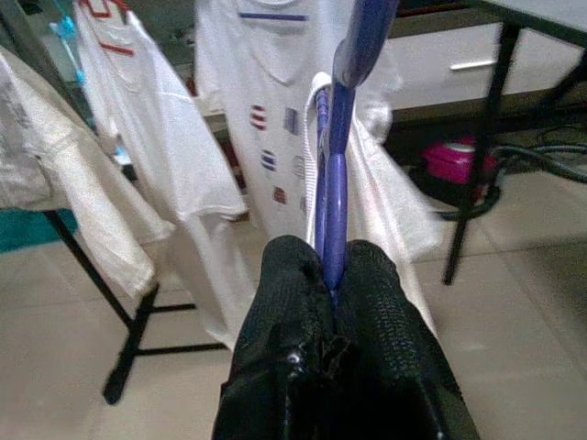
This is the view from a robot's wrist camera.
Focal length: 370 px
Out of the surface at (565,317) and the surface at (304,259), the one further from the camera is the surface at (565,317).
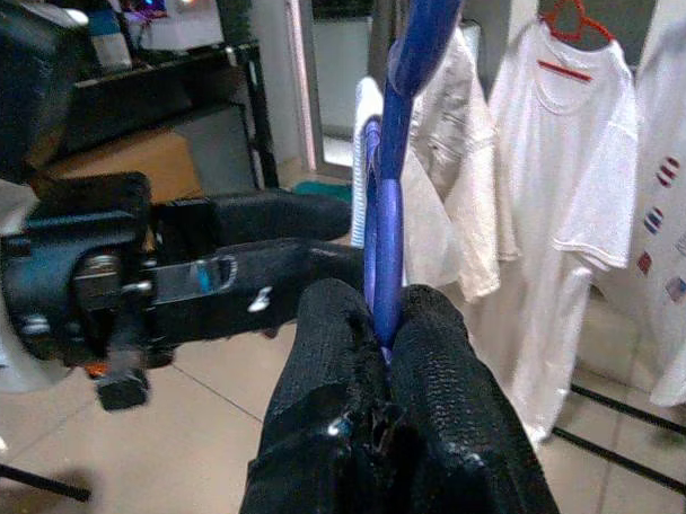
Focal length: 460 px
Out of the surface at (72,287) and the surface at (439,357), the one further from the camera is the surface at (72,287).
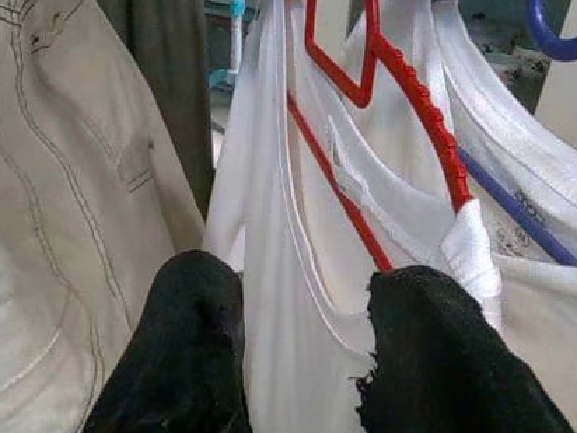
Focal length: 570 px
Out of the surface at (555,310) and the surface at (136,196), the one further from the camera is the surface at (136,196).
